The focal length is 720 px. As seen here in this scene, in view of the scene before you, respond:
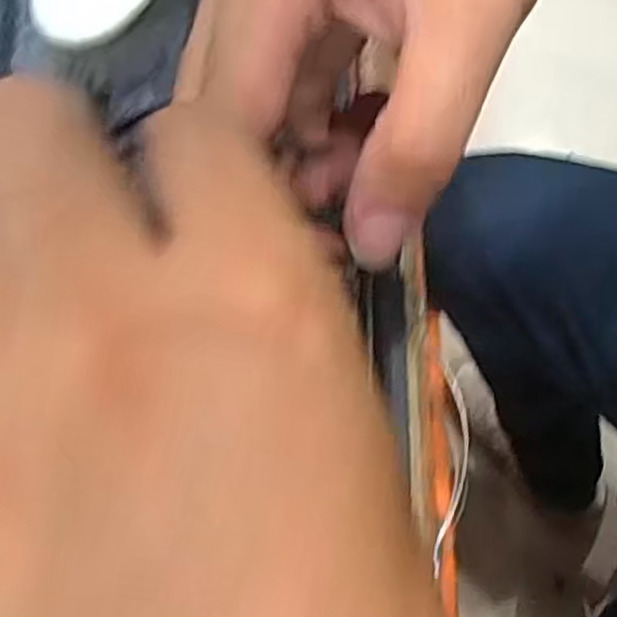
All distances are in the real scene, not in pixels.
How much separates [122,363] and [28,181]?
3.6 cm

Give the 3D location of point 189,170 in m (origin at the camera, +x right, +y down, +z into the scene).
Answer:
(-0.017, -0.021, 0.124)

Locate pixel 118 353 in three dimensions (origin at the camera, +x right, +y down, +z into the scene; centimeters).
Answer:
(-2.3, 0.7, 9.8)

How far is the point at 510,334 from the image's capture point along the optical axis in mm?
549

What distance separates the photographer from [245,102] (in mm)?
177

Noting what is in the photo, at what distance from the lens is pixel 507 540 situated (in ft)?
2.918

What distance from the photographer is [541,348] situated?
0.525 metres

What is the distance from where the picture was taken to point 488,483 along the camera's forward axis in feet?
2.945

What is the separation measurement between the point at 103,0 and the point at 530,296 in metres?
0.359

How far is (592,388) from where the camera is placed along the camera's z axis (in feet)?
1.653

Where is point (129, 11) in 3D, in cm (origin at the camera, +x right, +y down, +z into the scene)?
(-5.6, -9.8, 26.9)

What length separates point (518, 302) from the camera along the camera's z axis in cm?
53.1

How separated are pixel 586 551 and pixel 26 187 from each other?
3.038 feet

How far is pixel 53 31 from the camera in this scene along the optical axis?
0.263m

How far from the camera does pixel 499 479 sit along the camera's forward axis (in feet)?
2.944

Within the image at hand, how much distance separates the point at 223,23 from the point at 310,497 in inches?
4.61

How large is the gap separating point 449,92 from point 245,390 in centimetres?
10.0
